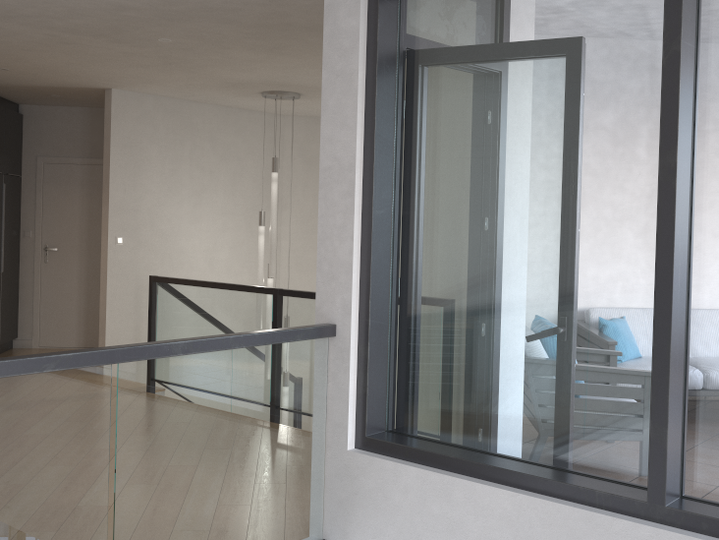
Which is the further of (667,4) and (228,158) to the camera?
(228,158)

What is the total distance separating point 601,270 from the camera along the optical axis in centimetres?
299

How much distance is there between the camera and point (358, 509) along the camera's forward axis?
3517mm

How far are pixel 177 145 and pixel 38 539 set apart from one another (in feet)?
21.5

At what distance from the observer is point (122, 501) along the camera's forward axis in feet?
9.41

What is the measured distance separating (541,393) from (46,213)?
7.89 metres

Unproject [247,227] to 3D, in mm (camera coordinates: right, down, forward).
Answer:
(-1234, -466, 9598)

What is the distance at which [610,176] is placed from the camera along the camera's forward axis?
295 centimetres

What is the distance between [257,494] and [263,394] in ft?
1.22

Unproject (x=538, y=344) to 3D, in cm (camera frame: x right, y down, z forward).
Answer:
(65, 27, 315)

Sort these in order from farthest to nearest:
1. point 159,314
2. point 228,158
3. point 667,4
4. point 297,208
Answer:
point 297,208 → point 228,158 → point 159,314 → point 667,4

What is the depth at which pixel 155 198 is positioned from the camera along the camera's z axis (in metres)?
8.66

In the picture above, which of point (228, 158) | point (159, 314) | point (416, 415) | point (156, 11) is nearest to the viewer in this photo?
point (416, 415)

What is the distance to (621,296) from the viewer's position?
116 inches

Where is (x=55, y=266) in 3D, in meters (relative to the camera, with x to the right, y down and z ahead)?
(-3.39, -0.05, 9.82)

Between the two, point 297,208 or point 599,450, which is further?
point 297,208

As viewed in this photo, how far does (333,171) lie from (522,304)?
95 centimetres

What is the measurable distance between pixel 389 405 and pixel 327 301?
1.64 feet

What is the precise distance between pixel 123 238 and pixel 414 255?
18.0ft

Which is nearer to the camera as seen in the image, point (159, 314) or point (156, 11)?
point (156, 11)

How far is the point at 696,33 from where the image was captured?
2.75 metres

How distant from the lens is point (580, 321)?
304cm

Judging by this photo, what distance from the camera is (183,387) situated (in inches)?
119
